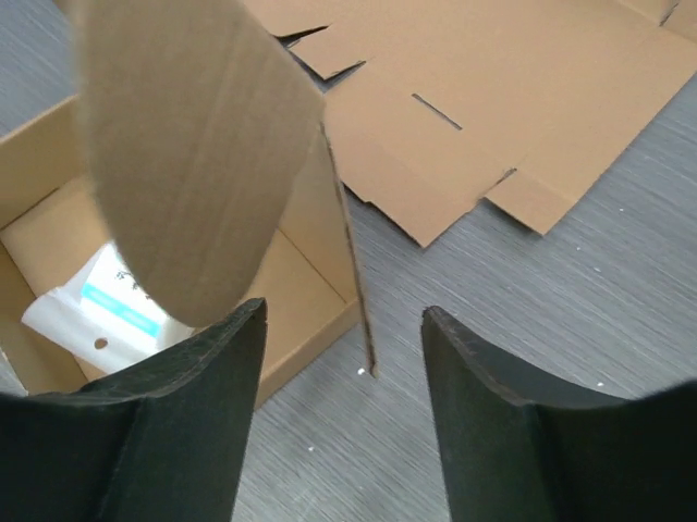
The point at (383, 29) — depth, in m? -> 0.435 m
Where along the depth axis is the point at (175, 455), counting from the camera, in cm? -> 7.3 cm
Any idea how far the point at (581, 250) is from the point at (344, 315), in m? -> 0.203 m
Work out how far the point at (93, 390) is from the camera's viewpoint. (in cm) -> 7.1 cm
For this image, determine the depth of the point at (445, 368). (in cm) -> 11.1 cm
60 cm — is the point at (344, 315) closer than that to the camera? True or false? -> true
